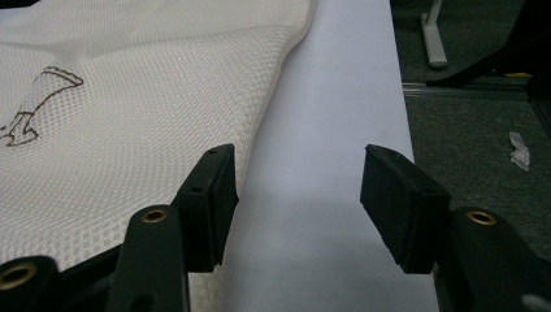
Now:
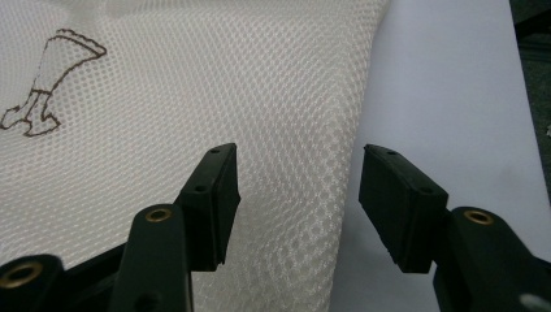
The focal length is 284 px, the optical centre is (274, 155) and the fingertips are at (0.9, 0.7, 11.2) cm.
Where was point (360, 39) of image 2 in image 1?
[267, 51]
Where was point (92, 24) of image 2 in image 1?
[74, 62]
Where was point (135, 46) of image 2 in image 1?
[107, 76]
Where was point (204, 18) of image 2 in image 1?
[159, 50]
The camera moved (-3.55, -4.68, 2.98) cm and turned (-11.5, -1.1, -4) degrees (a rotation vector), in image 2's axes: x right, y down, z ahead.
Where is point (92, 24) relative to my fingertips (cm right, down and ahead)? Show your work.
Match in image 1: (74, 62)
Lens distortion: small
Without the rotation = (74, 62) rotated by (11.5, 1.1, 4) degrees = (73, -20)
Parallax in y = -20 − 24 = -44 px
Pixels from centre = -20 − 155 = -175 px
Depth = (focal length × move down − pixels from centre × move ahead) ÷ parallax = (284 × (-4.68) − (-175) × 2.98) ÷ (-44) = (-1329.12 − (-521.5)) ÷ (-44) = -807.62 ÷ (-44) = 18.4 cm
Right of the camera ≈ -12.0 cm
Down from the camera ≈ -8.6 cm
From the fingertips = (right, down, depth) − fingertips = (-12.0, -8.6, 18.4) − (0.9, 0.7, 11.2) = (-12.9, -9.3, 7.2) cm
Is that point where the fingertips would close? no
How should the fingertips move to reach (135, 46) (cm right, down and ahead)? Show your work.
Match in image 1: (107, 76)
Lens distortion: small
Without the rotation = (107, 76) rotated by (11.5, 1.1, 4) degrees = (109, -1)
Parallax in y = -1 − 46 = -47 px
Pixels from centre = -1 − 155 = -156 px
Depth = (focal length × move down − pixels from centre × move ahead) ÷ parallax = (284 × (-4.68) − (-156) × 2.98) ÷ (-47) = (-1329.12 − (-464.88)) ÷ (-47) = -864.24 ÷ (-47) = 18.4 cm
Right of the camera ≈ -9.1 cm
Down from the camera ≈ -7.2 cm
From the fingertips = (right, down, depth) − fingertips = (-9.1, -7.2, 18.4) − (0.9, 0.7, 11.2) = (-10.0, -7.9, 7.2) cm
Is that point where the fingertips would close? no
